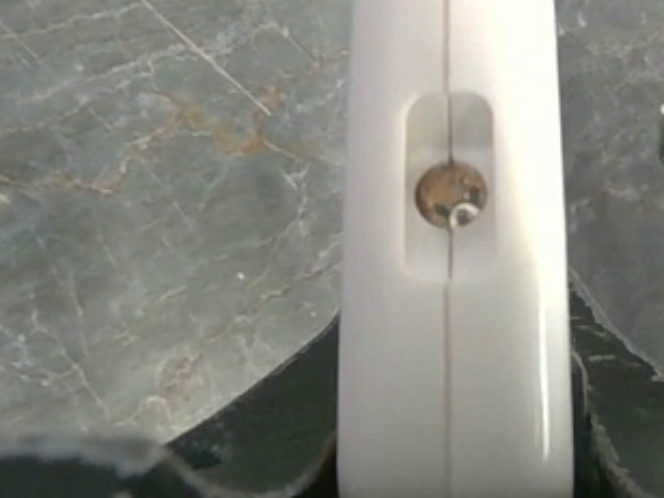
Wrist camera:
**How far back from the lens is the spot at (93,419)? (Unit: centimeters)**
30.0cm

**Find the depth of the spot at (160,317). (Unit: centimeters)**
31.1cm

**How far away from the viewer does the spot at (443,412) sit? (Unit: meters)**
0.068m

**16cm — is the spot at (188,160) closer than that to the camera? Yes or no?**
no

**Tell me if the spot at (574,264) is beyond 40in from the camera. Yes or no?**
no

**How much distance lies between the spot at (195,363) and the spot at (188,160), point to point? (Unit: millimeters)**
66mm

